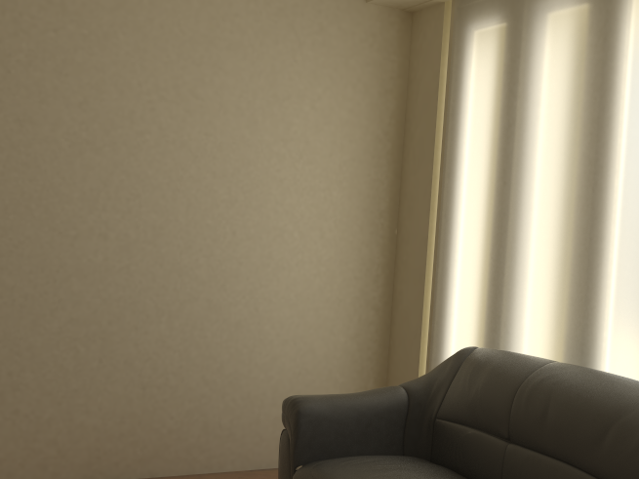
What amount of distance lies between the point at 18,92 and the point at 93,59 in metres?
0.39

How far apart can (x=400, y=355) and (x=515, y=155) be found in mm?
1465

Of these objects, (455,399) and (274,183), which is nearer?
(455,399)

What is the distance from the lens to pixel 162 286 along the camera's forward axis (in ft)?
14.6

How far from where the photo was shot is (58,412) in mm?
4284

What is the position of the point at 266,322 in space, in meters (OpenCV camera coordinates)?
(-0.28, 0.45, 4.70)

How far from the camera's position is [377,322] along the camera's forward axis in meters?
4.97

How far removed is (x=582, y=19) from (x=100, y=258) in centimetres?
252

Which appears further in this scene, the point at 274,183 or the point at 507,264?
the point at 274,183

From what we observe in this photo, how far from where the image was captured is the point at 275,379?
15.5 feet

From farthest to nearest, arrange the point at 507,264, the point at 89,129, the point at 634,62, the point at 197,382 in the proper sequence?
the point at 197,382, the point at 89,129, the point at 507,264, the point at 634,62

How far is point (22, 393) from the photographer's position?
421 cm

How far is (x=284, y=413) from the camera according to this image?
3667 mm

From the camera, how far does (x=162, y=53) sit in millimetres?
4370

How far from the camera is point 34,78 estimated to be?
13.6 ft

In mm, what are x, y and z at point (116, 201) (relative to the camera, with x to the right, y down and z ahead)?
(-1006, -190, 4330)

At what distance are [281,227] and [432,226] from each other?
82cm

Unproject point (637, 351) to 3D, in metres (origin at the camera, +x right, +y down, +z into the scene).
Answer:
(1.20, 0.42, 3.23)

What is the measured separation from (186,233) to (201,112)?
0.63 meters

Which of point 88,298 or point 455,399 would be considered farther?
point 88,298

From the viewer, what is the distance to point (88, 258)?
4.29 meters

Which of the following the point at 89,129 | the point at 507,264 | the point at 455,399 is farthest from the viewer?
the point at 89,129

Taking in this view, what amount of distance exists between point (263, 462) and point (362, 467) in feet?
4.95
